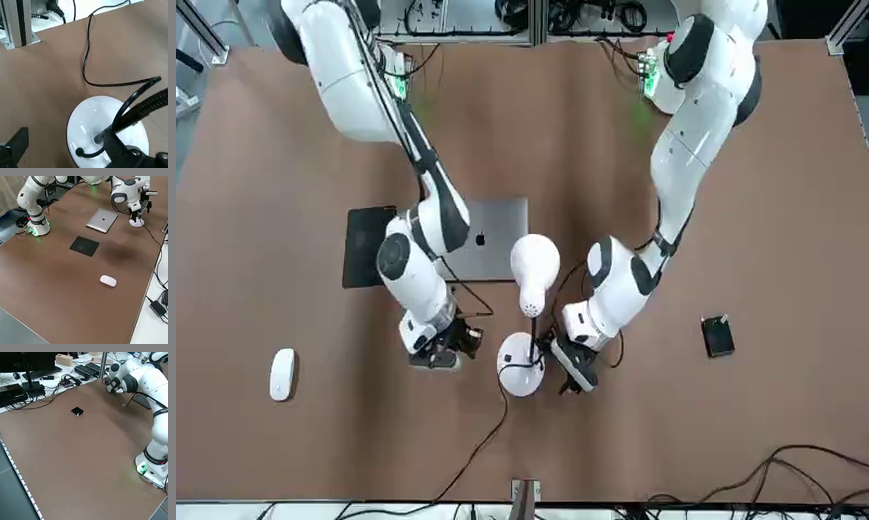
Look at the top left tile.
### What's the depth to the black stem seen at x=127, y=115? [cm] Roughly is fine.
around 12 cm

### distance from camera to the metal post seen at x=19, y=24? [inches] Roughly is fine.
around 9 in

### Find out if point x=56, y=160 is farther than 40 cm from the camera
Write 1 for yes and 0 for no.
0

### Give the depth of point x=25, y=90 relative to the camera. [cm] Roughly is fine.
around 23 cm

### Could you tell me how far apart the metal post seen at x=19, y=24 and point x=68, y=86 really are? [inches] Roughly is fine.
around 6 in

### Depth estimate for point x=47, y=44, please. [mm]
around 310 mm

